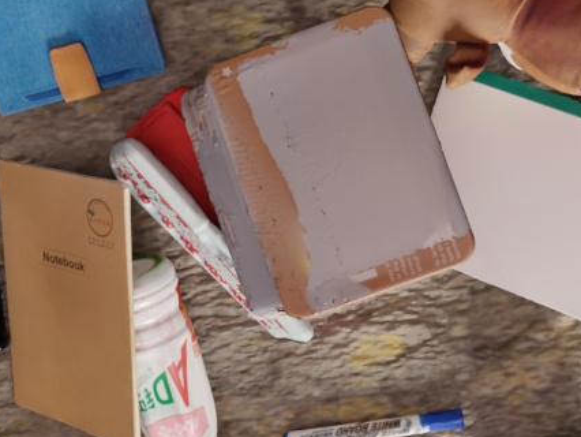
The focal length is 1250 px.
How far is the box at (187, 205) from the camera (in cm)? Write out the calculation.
Edges: (172, 92), (304, 342)
Actual size: about 21.1 cm
Size in the image = sqrt((304 - 172)^2 + (342 - 92)^2) = 283 px
Distance from the camera = focal length * actual size / size in the image = 1250 * 21.1 / 283 = 93.2 cm
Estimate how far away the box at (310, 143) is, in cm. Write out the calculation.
Edges: (276, 40), (369, 299)
Actual size: about 18.4 cm
Size in the image = sqrt((369 - 276)^2 + (299 - 40)^2) = 275 px
Distance from the camera = focal length * actual size / size in the image = 1250 * 18.4 / 275 = 83.6 cm
